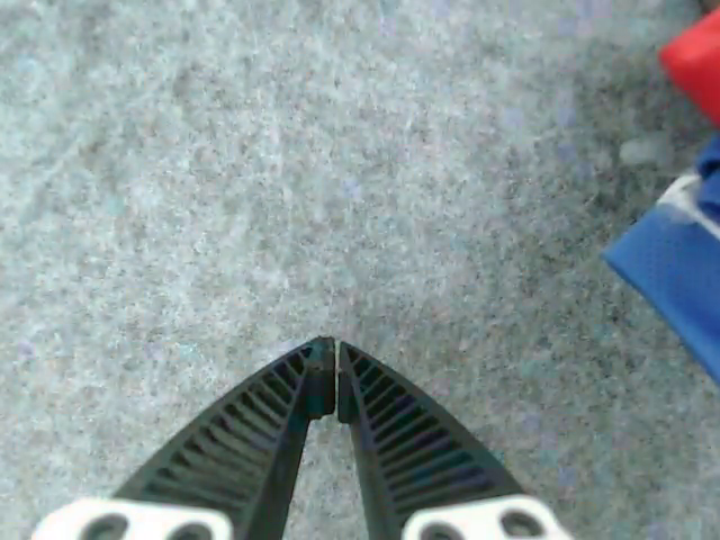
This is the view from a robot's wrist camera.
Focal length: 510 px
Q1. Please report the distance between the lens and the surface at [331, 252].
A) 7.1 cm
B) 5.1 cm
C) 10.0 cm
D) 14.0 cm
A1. D

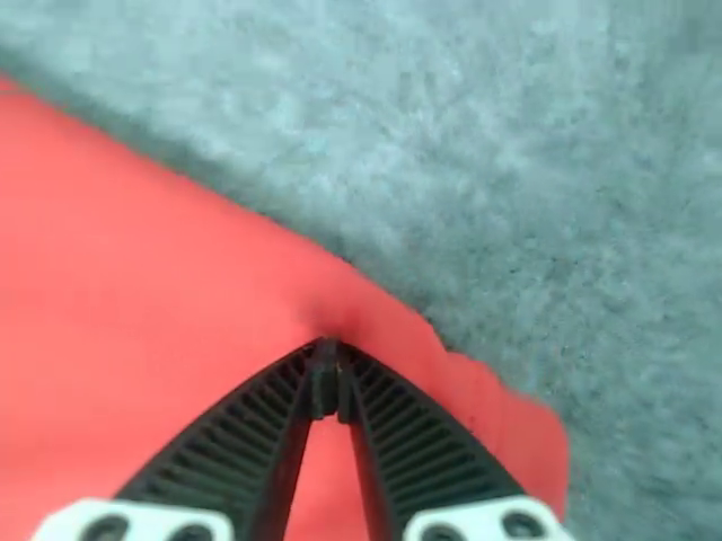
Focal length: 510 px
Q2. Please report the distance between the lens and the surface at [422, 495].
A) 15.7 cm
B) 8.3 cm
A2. B

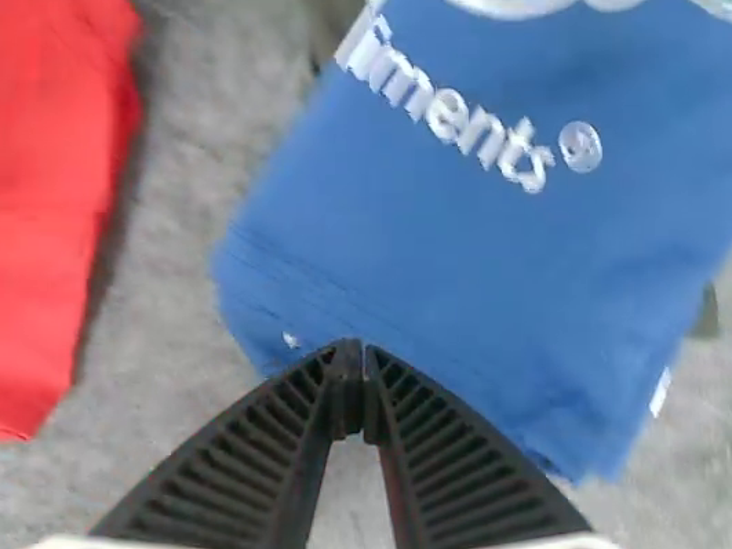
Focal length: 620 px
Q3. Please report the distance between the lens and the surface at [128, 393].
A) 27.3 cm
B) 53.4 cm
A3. A

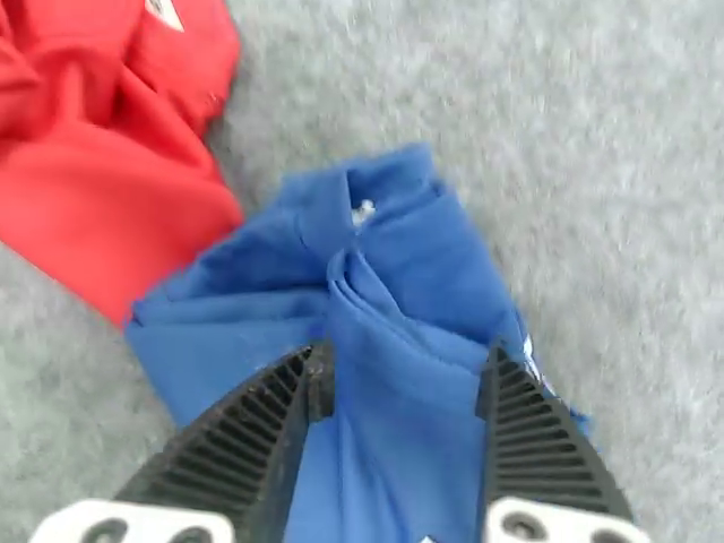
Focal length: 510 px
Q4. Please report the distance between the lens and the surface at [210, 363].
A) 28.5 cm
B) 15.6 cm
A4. B

